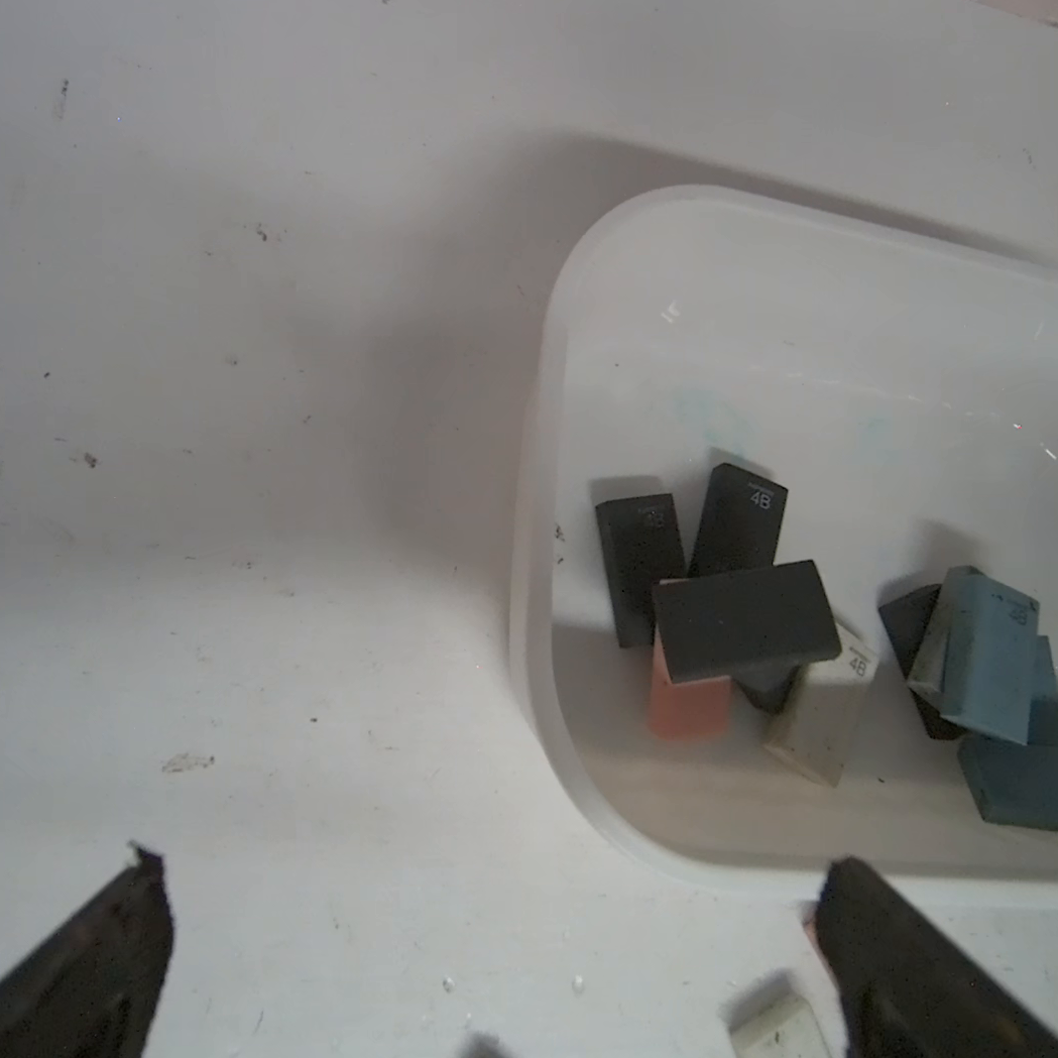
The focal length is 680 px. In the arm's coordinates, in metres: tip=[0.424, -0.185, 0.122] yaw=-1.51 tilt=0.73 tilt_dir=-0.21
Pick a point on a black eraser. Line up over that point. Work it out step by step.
Black eraser: pixel (742, 625)
Where the gripper would land: (396, 781)
Gap right in the image ≈ 0.087 m
Gap up in the image ≈ 0.040 m
Image right, in the arm's axes = (cos(yaw), sin(yaw)) = (cos(-1.51), sin(-1.51)) = (0.061, -0.998)
Image up, in the arm's axes = (-sin(yaw), cos(yaw)) = (0.998, 0.061)
Move = gap right · image right + gap up · image up = 0.087 · (0.061, -0.998) + 0.040 · (0.998, 0.061) = (0.045, -0.084) m
Goal = tip + move = (0.424, -0.185) + (0.045, -0.084) = (0.469, -0.269) m
Distance to move = √(0.045² + (-0.084)²) = 0.095 m
Lined up to begin with (within 0.02 m)? 0.095 ≥ 0.02, so no
